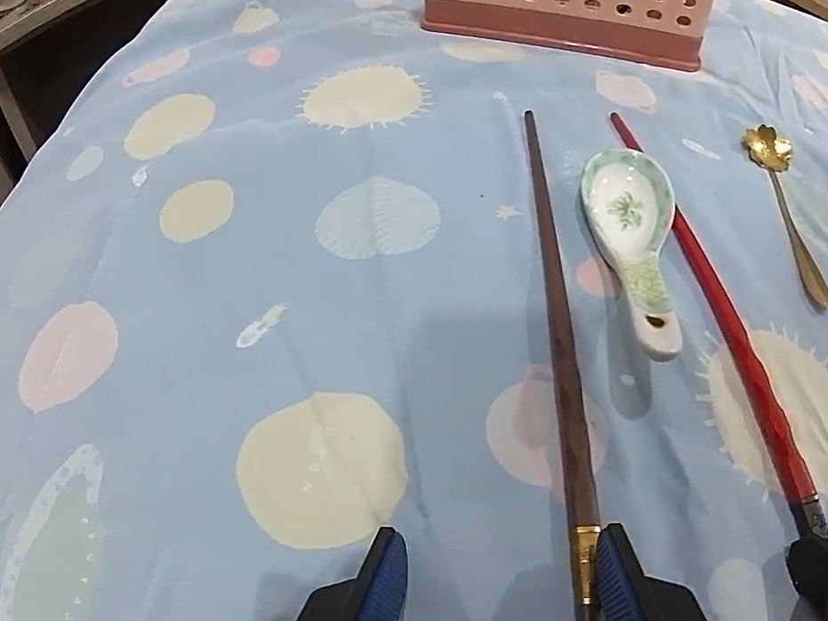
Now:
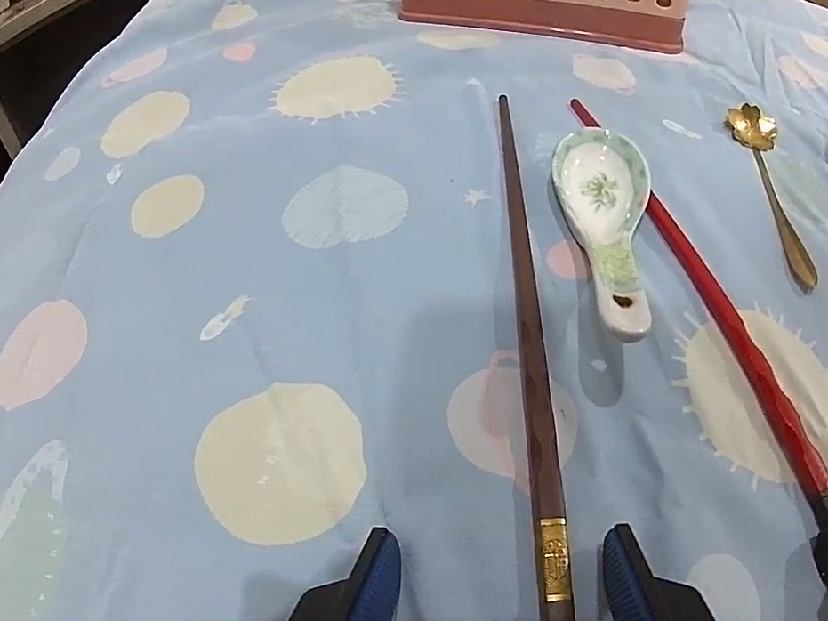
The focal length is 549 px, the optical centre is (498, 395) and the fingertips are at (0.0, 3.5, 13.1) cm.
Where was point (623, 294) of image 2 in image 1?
[656, 315]
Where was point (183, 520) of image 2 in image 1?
[225, 525]
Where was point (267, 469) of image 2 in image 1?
[310, 476]
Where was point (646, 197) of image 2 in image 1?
[670, 216]
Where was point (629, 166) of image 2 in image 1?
[654, 187]
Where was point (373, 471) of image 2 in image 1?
[414, 479]
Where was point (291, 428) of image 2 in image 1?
[332, 436]
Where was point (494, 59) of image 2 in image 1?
[518, 73]
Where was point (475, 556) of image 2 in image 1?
[514, 561]
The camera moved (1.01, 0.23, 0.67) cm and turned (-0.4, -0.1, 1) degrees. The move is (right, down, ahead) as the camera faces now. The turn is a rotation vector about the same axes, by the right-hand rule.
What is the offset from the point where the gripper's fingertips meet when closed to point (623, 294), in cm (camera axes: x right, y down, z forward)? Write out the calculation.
In image 1: (656, 315)
Lens distortion: small
Corrected for the turn = (656, 315) rotated by (0.4, 0.1, -1) degrees = (656, 308)
Parallax in x = 656 − 623 = 33 px
Pixels from centre = 656 − 498 = 158 px
Depth = (focal length × move right − pixels from centre × move ahead) ÷ parallax = (549 × 1.01 − 158 × 0.67) ÷ 33 = (554.49 − 105.86) ÷ 33 = 448.63 ÷ 33 = 13.6 cm
Right of the camera = (x − centre x) × depth ÷ focal length = (623 − 498) × 13.6 ÷ 549 = 3.1 cm
Down from the camera = (y − centre y) × depth ÷ focal length = (294 − 395) × 13.6 ÷ 549 = -2.5 cm
From the fingertips = (right, down, depth) − fingertips = (3.1, -2.5, 13.6) − (0.0, 3.5, 13.1) = (3.1, -6.0, 0.5) cm
If I closed now, would that point be between the fingertips? no
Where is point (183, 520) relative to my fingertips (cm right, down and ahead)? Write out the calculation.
In image 1: (225, 525)
Lens distortion: too large to triangulate
Depth by eye ≈ 12.2 cm
Right of the camera ≈ -8.1 cm
Down from the camera ≈ 3.2 cm
From the fingertips = (right, down, depth) − fingertips = (-8.1, 3.2, 12.2) − (0.0, 3.5, 13.1) = (-8.1, -0.3, -0.9) cm
If I closed now, would that point be between the fingertips? no
